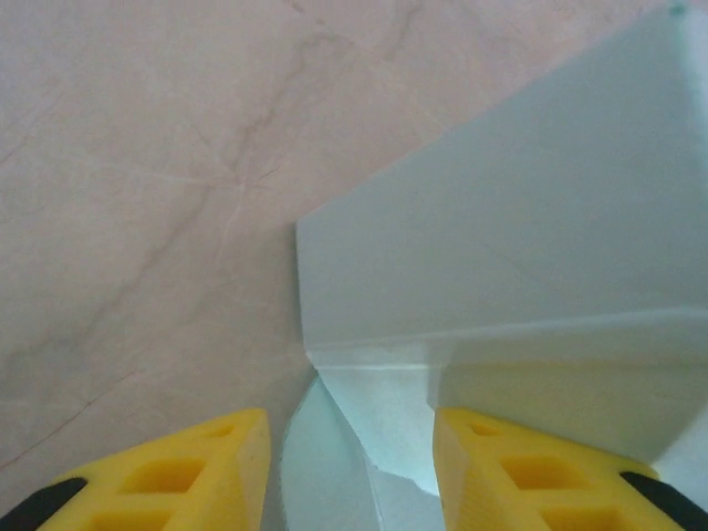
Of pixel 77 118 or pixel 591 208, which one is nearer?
pixel 591 208

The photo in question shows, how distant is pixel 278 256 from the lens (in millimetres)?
133

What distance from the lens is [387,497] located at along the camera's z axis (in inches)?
5.70

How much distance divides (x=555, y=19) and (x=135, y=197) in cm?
27.1

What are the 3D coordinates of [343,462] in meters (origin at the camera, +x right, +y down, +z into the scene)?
(-0.001, 0.062, 0.137)

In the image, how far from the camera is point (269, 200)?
0.437 feet

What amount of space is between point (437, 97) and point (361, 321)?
12.4cm

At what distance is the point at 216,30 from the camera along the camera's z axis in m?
0.130

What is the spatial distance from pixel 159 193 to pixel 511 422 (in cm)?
10.0

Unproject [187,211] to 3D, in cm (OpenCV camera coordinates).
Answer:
(-4.4, -1.5, 11.8)

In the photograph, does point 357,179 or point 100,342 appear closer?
point 100,342

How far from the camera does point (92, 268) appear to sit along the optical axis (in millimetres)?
103

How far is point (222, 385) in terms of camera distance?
11.8cm

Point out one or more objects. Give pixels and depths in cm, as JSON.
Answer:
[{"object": "paper box", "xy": [498, 243], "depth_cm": 7.2}]

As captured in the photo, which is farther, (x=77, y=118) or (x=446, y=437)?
(x=77, y=118)

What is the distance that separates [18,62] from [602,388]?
5.39 inches

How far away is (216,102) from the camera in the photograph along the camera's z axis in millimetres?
127

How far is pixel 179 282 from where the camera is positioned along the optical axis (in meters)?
0.115
